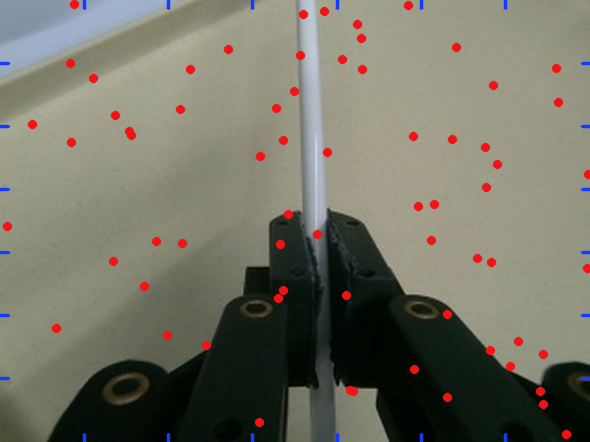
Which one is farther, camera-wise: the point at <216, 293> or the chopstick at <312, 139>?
the point at <216, 293>
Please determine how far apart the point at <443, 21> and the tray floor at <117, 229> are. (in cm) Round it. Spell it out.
twenty-one centimetres
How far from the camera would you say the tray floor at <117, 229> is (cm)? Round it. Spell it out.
fourteen centimetres
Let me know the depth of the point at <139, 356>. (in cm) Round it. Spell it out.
twelve centimetres
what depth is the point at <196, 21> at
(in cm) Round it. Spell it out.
eighteen centimetres
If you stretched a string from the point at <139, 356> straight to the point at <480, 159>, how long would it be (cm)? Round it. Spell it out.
seventeen centimetres
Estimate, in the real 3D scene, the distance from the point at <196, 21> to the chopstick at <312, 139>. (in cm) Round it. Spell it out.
eleven centimetres
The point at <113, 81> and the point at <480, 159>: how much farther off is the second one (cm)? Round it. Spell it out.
three centimetres
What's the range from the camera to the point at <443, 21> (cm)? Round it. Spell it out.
twenty-three centimetres
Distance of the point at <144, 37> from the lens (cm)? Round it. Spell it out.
sixteen centimetres
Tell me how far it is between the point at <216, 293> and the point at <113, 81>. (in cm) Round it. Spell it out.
ten centimetres
